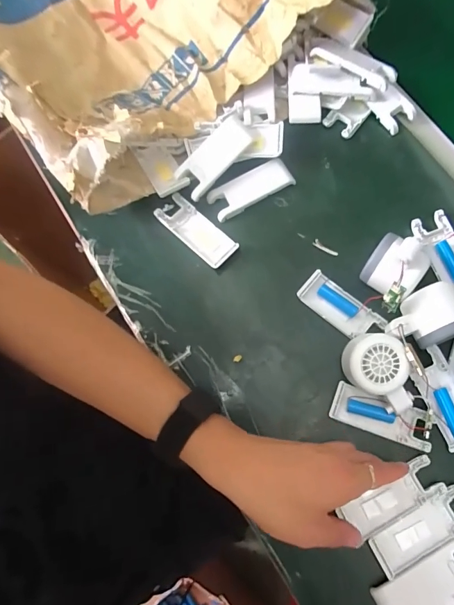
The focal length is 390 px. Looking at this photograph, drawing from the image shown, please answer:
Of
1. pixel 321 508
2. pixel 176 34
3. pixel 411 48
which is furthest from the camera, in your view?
pixel 411 48

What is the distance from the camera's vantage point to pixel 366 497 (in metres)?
0.354

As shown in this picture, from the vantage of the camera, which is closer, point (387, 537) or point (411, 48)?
point (387, 537)

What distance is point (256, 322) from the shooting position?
1.405 feet

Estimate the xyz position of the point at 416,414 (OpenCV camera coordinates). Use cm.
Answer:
(19.5, 11.5, 36.3)

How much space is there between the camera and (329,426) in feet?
1.243

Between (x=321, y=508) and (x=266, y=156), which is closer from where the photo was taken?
(x=321, y=508)

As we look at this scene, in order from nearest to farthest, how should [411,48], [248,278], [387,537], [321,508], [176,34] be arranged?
[321,508] → [387,537] → [248,278] → [176,34] → [411,48]

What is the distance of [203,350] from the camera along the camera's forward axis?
1.419 feet

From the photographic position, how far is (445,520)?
0.332 metres

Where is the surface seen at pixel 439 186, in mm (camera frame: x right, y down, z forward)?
(254, -136, 437)

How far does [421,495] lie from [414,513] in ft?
0.062

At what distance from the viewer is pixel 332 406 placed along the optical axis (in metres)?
0.380

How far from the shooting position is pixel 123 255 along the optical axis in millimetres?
494

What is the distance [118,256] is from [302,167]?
24.9cm

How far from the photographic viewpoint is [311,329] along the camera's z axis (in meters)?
0.413

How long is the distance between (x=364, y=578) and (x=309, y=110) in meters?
0.526

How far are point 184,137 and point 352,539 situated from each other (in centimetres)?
47.4

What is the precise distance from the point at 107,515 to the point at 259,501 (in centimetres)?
22.7

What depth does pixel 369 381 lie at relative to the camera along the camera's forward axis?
341mm

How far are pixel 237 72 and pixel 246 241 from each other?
0.716 feet

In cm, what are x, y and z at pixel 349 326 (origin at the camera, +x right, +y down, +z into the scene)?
(13.8, 2.8, 40.9)

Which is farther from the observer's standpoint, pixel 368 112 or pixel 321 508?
pixel 368 112
